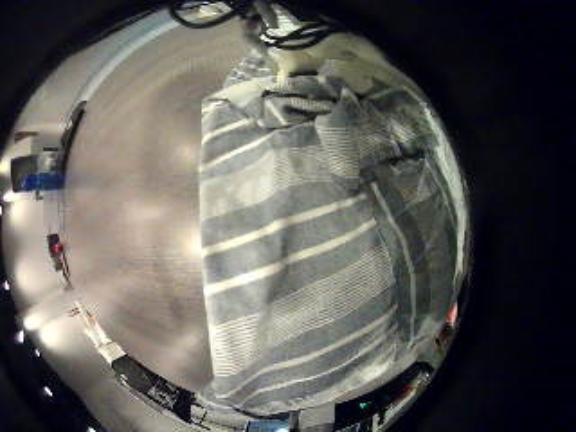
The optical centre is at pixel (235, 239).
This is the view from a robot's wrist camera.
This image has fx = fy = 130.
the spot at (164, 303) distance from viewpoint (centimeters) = 12
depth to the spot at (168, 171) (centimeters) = 9
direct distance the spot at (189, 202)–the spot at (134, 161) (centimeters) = 9
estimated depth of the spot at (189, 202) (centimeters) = 9
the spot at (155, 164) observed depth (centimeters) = 10
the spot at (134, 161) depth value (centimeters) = 10
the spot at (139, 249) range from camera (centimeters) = 12
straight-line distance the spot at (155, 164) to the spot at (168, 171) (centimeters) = 2
